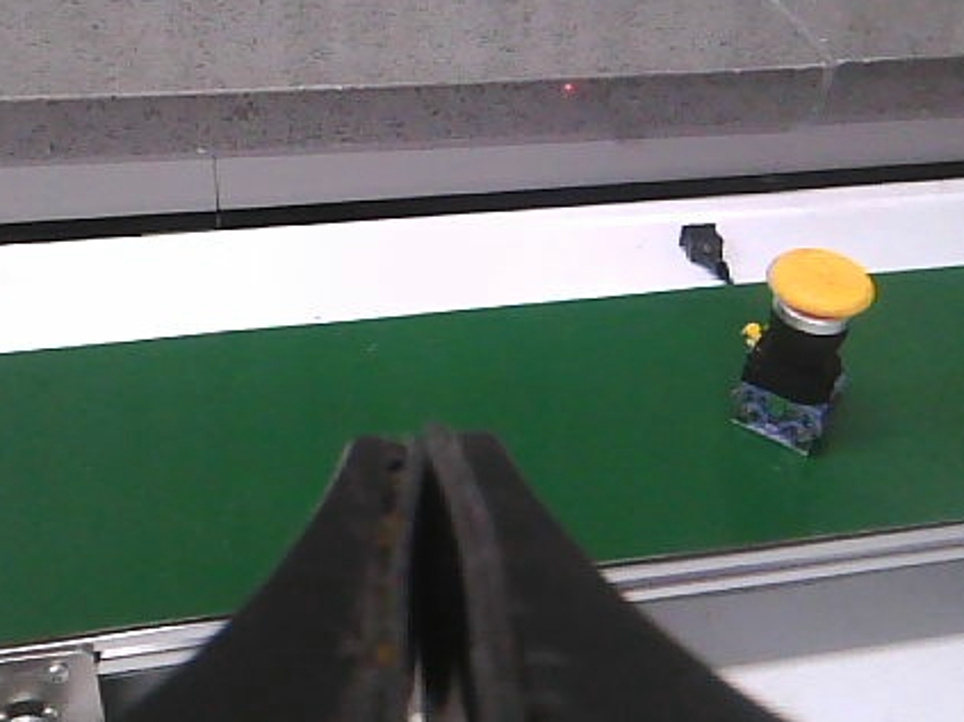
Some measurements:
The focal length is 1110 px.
The breadth of the yellow button is about 4 cm.
The camera's distance to the yellow button comes out to 42 cm.
